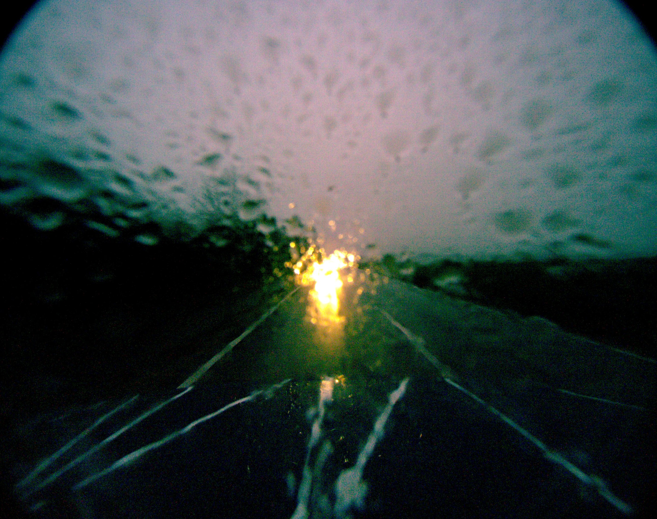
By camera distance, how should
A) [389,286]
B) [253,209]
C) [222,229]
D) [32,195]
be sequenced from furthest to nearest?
[253,209], [222,229], [389,286], [32,195]

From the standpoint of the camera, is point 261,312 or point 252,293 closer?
point 261,312

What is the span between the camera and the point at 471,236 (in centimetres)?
208

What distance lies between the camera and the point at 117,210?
887cm

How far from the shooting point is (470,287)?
17.0m

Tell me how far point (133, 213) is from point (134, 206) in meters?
2.03

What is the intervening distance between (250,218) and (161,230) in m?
16.6

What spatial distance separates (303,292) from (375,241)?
999 cm

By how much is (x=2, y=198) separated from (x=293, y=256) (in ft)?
137

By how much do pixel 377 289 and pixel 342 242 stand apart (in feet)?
33.1

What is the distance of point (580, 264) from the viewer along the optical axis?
53.1 meters

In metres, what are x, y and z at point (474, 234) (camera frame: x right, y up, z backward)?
(1.50, 0.29, -2.39)

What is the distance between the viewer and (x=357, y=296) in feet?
33.3

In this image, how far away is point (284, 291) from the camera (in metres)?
13.1

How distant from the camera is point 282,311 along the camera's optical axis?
764 centimetres

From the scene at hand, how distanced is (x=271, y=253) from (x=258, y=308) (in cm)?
2161

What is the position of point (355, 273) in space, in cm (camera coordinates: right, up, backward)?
(284, -131, -2563)

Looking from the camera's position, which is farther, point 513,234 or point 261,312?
point 261,312

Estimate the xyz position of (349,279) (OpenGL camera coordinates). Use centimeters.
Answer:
(163, -139, -1883)

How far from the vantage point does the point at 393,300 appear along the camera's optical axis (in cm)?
905

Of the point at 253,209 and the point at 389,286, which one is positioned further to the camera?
the point at 253,209

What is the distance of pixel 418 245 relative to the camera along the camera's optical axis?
2456 mm

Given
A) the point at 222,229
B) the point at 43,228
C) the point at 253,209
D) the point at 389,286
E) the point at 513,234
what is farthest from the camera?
the point at 253,209
